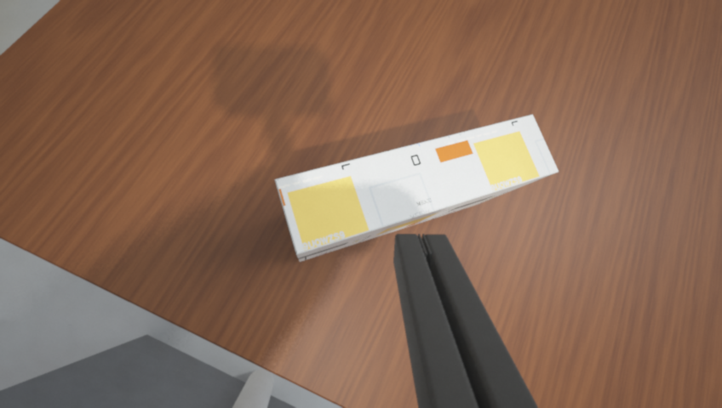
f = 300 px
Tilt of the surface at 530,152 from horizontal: 0°
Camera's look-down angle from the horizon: 73°
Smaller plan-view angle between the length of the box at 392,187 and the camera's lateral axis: 19°
